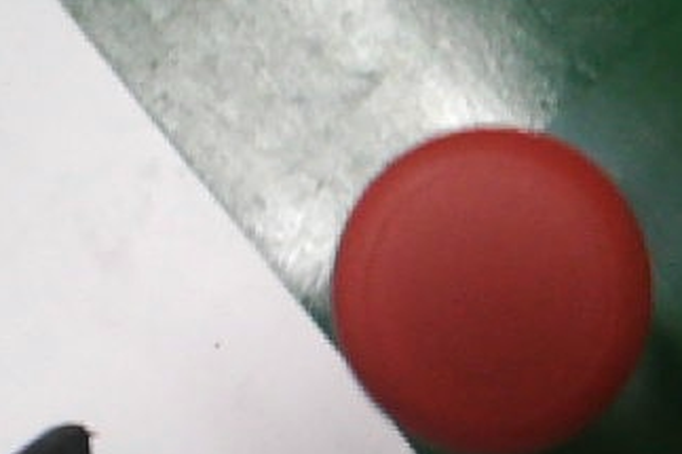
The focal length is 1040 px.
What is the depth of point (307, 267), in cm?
19.6
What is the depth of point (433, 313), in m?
0.091
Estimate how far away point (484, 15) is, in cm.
19.5
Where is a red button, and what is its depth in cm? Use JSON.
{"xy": [490, 267], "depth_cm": 9.1}
